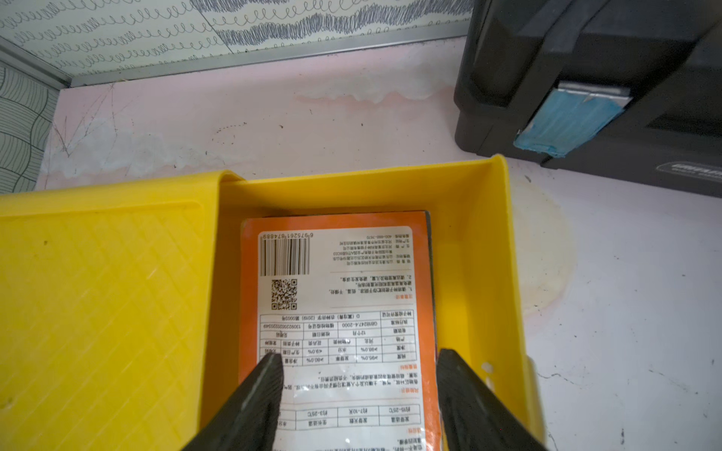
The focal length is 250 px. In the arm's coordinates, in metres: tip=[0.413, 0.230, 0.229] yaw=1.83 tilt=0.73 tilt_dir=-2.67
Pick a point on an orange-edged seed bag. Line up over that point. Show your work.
Orange-edged seed bag: at (340, 312)
Going straight down, the gripper lands at: (375, 339)
Error right in the picture ≈ -0.019 m
Error up in the picture ≈ 0.013 m
Picture right, in the arm's axes = (cos(yaw), sin(yaw)) = (cos(1.83), sin(1.83)) = (-0.256, 0.967)
Picture up, in the arm's axes = (-sin(yaw), cos(yaw)) = (-0.967, -0.256)
Move = error right · picture right + error up · picture up = -0.019 · (-0.256, 0.967) + 0.013 · (-0.967, -0.256) = (-0.008, -0.022) m
New position = tip + move = (0.413, 0.230) + (-0.008, -0.022) = (0.405, 0.208) m
Distance to move = √((-0.008)² + (-0.022)²) = 0.023 m
Lined up to begin with (within 0.02 m)? 0.023 ≥ 0.02, so no
